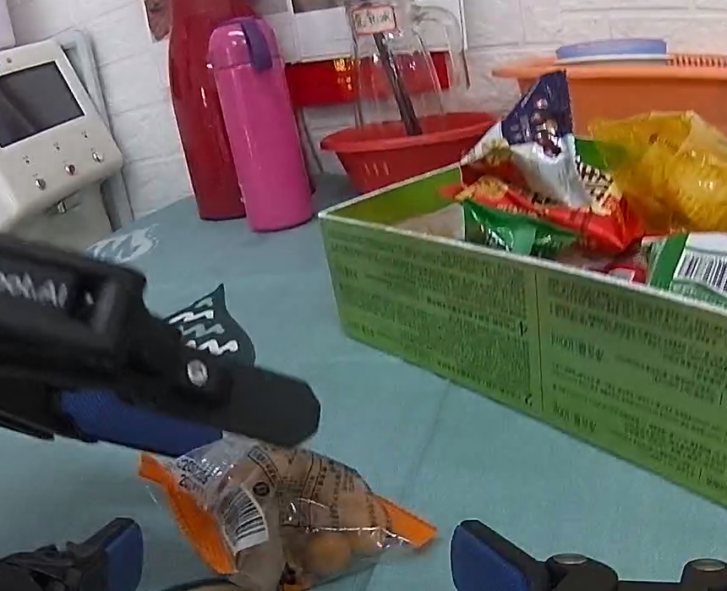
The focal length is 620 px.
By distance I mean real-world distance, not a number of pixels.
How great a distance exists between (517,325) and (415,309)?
6.0cm

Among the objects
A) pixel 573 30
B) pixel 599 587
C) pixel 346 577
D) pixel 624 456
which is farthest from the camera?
pixel 573 30

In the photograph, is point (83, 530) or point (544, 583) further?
point (83, 530)

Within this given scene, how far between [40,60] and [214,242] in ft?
1.38

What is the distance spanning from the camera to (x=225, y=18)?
0.59 meters

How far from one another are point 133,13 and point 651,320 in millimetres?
775

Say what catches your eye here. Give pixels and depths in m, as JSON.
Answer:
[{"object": "white appliance", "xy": [2, 135], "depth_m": 0.645}]

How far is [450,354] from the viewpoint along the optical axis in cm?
27.3

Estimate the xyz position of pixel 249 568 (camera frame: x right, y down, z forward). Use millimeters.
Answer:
(-30, 73, 156)

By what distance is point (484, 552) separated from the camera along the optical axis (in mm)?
110

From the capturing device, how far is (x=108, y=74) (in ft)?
2.58

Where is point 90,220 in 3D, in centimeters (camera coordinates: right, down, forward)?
(-37.2, -11.1, 80.8)

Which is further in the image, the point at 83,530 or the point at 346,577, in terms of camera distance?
the point at 83,530

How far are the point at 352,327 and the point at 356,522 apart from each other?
160mm

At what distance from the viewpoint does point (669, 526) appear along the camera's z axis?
178 millimetres

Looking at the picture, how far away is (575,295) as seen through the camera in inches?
8.02

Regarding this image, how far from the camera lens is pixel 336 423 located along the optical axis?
0.876ft

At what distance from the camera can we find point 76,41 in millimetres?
765
